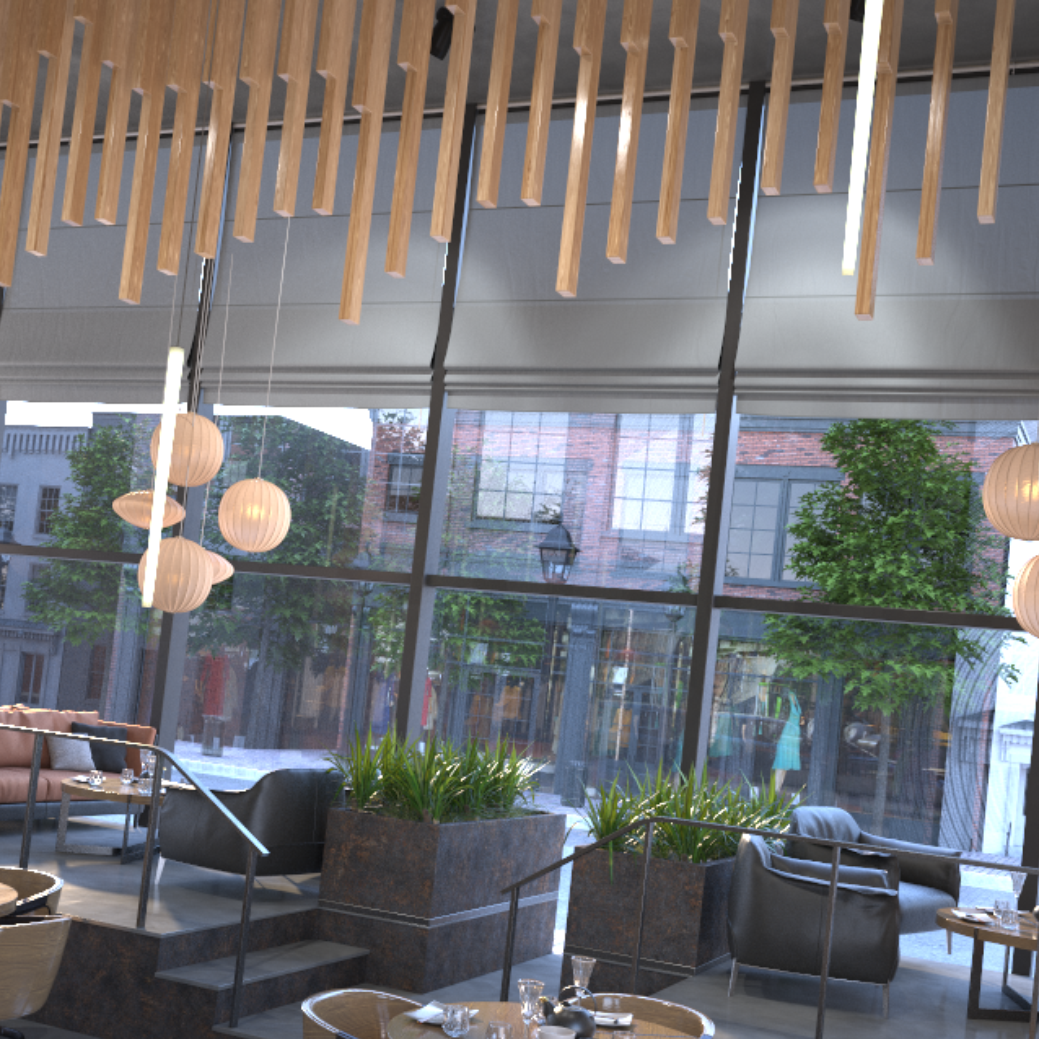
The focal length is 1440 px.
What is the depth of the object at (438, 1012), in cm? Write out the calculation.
Edges: (402, 1013), (479, 1013)
True size ≈ 24.6 cm
Size in pixels = 479 − 402 = 77 px
Distance = focal length × true size ÷ size in pixels = 1440 × 24.6 ÷ 77 = 460.1 cm
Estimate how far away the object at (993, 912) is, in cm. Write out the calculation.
Edges: (973, 910), (1027, 916)
True size ≈ 27.7 cm
Size in pixels = √((1027 − 973)² + (916 − 910)²) = 54 px
Distance = focal length × true size ÷ size in pixels = 1440 × 27.7 ÷ 54 = 738.7 cm
